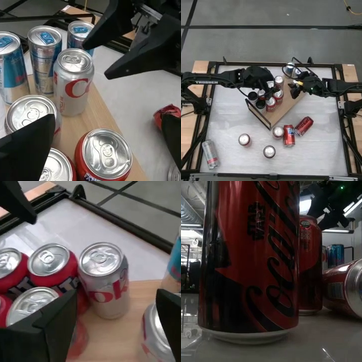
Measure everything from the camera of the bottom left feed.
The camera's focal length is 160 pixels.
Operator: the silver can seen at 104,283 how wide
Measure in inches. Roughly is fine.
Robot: 2 in, roughly.
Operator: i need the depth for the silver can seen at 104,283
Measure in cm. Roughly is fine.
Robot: It's about 19 cm away.
